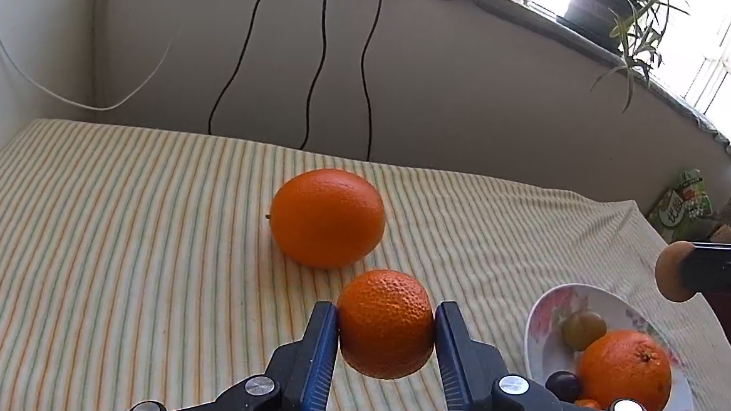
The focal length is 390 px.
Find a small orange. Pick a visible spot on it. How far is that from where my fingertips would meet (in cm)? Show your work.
Where the fingertips would meet: pixel (385, 313), depth: about 13.1 cm
Small orange: pixel (385, 325), depth: about 10.2 cm
Forward = object depth - fingertip depth = 10.2 - 13.1 = -2.9 cm
Right of the fingertips: about 0.0 cm
Down from the fingertips: about -0.4 cm
Total distance = sqrt(forward^2 + right^2 + down^2) = sqrt((-2.9)^2 + 0.0^2 + (-0.4)^2) = 2.9 cm
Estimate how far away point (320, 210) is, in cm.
22.3
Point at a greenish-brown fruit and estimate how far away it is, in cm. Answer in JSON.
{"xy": [582, 329], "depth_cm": 24.1}
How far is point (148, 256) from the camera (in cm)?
21.0
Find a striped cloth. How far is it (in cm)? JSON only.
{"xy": [80, 272], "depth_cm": 17.9}
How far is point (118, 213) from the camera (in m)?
0.223
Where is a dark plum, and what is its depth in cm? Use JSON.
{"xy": [563, 384], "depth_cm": 20.8}
